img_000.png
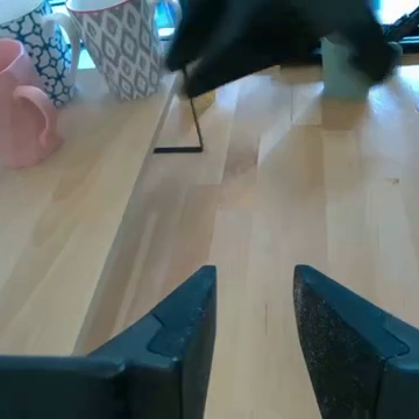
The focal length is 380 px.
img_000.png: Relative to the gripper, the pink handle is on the left.
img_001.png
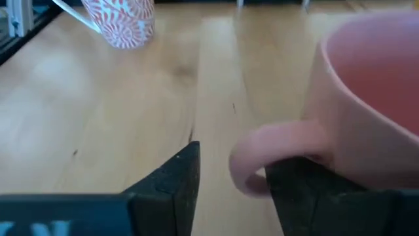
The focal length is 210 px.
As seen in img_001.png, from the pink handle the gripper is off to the left.
